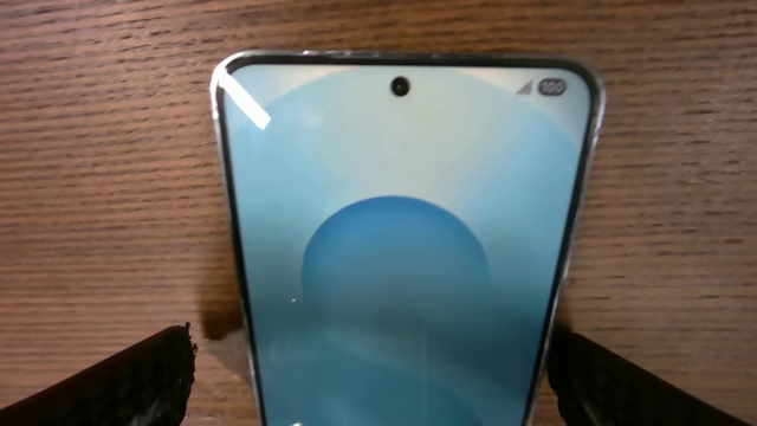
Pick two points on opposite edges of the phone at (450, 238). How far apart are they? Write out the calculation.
Real size ~ 7.8 cm
Endpoints: (233, 238), (570, 238)
Size in the image = 570 - 233 = 337 px
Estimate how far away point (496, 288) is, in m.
0.09
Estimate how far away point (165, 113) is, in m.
0.08
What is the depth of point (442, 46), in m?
0.07
